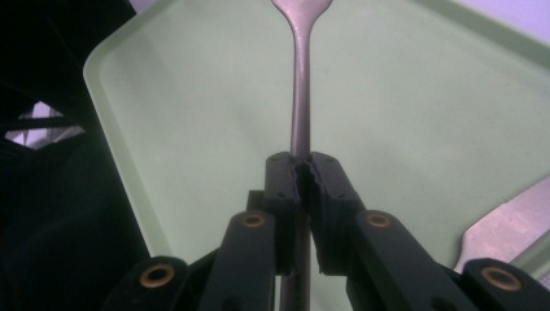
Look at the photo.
**So how far is the spot at column 109, row 22 from the spot at column 236, row 140, in centimeters? Answer in a sentence.**
distance from the spot at column 109, row 22 to the spot at column 236, row 140 is roughly 27.5 cm

**So how far is the spot at column 88, row 167 from the spot at column 56, row 185, in centimeters? Answer in a sentence.**
distance from the spot at column 88, row 167 to the spot at column 56, row 185 is roughly 3.6 cm

**So how far is the spot at column 56, row 121 from the spot at column 68, row 175, in centimeters? Answer in a sentence.**
distance from the spot at column 56, row 121 to the spot at column 68, row 175 is roughly 124.3 cm

**What's the camera depth reading for the spot at column 56, row 185, in centimeters? Answer in a sentence.**
Looking through the camera, the spot at column 56, row 185 is about 27.6 cm away.

**Is the spot at column 56, row 121 nearer the camera than the spot at column 68, row 175 is? Return a boolean.**
false

